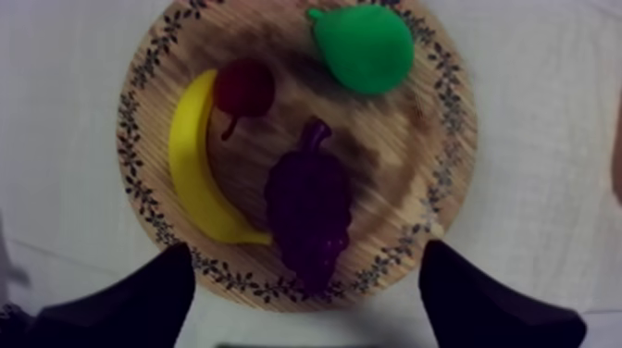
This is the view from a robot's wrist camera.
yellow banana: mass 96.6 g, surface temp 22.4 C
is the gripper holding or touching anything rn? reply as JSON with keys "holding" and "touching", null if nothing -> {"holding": null, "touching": null}
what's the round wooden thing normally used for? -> serving or holding food
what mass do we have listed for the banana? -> The banana's listed mass is 96.6 g.
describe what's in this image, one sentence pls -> A gripper's two dark fingers are open over a round wooden plate with a leafy border, which holds a toy banana, a small red fruit, a green pear and a bunch of purple grapes on a white cloth.
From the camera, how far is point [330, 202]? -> about 25.2 cm
